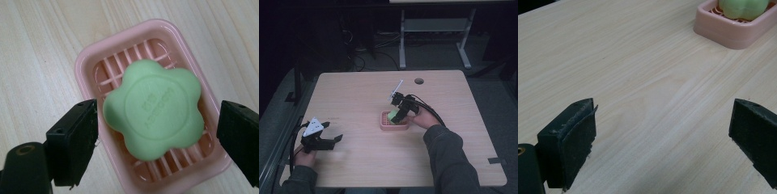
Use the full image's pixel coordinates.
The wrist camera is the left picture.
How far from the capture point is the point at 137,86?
0.109 metres

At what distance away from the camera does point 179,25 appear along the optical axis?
0.162m

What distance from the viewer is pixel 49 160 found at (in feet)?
0.220

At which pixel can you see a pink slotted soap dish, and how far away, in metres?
(86, 64), 0.130 metres

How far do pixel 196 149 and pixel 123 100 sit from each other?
71 mm

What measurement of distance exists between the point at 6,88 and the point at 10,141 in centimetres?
4.8

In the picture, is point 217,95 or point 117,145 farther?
point 217,95

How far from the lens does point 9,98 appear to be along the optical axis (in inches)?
6.53

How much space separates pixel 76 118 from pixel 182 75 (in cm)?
7.0

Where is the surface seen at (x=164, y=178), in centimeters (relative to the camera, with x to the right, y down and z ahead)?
(2.6, 6.0, 12.8)

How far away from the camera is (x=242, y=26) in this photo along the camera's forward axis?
6.21 inches

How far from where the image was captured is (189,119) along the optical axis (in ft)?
0.342

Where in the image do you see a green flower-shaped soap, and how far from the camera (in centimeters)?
(153, 109), 10.5 centimeters

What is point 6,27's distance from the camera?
6.86 inches

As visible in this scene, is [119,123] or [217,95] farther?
[217,95]

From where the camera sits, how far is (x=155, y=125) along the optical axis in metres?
0.104

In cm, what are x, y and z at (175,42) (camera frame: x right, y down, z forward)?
(3.4, -4.1, 12.9)

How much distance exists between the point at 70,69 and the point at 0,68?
66mm

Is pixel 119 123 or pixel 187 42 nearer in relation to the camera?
pixel 119 123
